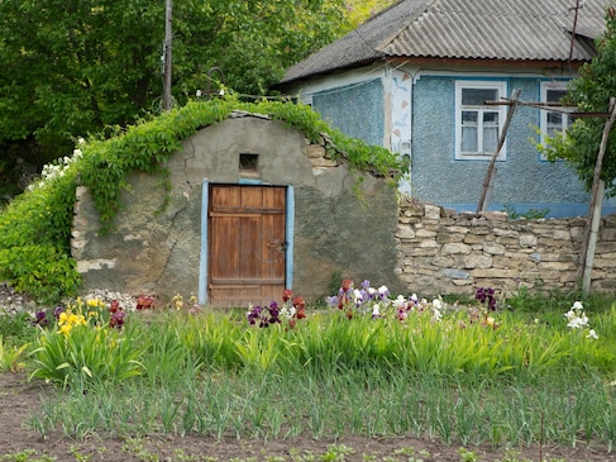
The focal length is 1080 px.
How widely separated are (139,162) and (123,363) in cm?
471

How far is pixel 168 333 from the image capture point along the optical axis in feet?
28.6

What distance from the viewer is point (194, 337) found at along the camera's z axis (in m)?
8.82

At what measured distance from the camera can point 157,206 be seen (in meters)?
12.4

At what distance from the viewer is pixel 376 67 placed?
1805 centimetres

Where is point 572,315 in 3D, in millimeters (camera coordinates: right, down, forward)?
(2350, 754, 9606)

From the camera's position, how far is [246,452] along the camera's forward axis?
6.00 m

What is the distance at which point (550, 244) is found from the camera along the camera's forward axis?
45.7 feet

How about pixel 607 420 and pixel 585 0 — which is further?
pixel 585 0

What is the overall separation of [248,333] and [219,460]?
9.99 ft

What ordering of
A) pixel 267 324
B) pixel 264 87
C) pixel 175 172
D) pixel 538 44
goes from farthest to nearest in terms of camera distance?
pixel 264 87, pixel 538 44, pixel 175 172, pixel 267 324

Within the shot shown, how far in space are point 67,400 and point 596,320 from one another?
525cm

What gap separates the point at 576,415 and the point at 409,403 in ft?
3.34

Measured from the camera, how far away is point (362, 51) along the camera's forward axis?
1869 cm

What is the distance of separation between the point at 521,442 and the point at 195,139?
7.19 metres

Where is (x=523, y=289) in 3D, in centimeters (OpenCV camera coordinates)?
(271, 73, 1363)

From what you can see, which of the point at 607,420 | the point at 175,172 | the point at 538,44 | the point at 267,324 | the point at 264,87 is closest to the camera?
the point at 607,420

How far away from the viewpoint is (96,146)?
12412 mm

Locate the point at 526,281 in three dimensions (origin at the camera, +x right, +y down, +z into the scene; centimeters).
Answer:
(281, 65, 1385)

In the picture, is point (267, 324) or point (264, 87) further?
point (264, 87)

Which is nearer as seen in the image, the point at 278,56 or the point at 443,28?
the point at 443,28

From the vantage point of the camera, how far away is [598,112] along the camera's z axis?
45.8ft

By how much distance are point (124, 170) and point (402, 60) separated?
267 inches
